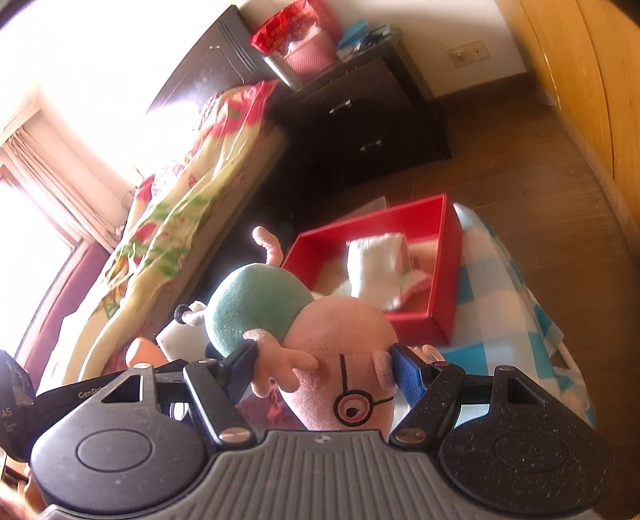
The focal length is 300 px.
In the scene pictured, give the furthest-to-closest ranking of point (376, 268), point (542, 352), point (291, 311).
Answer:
point (376, 268) > point (542, 352) > point (291, 311)

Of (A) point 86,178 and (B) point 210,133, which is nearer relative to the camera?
(B) point 210,133

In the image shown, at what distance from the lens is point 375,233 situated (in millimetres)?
461

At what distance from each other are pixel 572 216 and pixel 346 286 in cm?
60.9

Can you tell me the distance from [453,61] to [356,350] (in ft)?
4.49

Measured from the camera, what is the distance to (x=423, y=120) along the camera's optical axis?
87.9 centimetres

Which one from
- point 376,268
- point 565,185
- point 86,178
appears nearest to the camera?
point 376,268

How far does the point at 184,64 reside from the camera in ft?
3.83

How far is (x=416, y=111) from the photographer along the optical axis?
2.820 ft

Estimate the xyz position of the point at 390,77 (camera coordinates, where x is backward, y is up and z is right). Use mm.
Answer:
(-781, 647, 217)

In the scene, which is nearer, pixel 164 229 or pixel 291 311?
pixel 291 311

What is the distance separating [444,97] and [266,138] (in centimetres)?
81.2

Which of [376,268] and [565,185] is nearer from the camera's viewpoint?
[376,268]

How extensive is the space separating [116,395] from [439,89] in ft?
4.78

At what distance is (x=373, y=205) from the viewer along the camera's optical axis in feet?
2.01

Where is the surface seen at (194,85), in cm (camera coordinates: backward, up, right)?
(-126.8, 106.2, -70.3)

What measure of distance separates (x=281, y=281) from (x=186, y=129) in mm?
1798

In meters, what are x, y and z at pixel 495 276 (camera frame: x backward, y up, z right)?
(-0.323, 0.004, 0.211)

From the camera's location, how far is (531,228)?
602mm

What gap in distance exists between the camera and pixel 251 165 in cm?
94.9

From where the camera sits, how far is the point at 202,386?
0.252 feet

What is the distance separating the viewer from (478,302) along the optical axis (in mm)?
320

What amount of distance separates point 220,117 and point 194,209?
0.61 m
